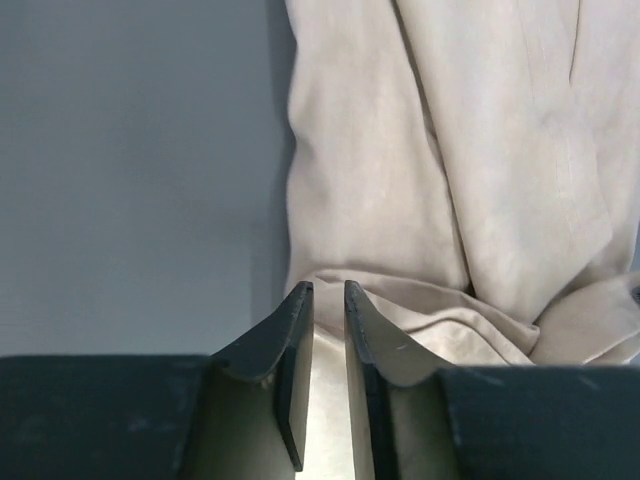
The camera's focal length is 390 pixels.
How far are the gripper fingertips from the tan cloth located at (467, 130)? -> Approx. 4.0 in
